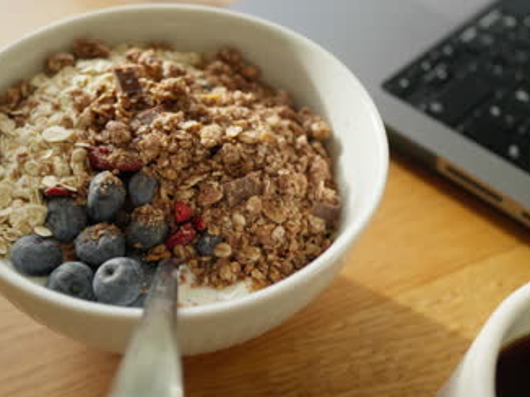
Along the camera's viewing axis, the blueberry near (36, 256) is 33 centimeters out.
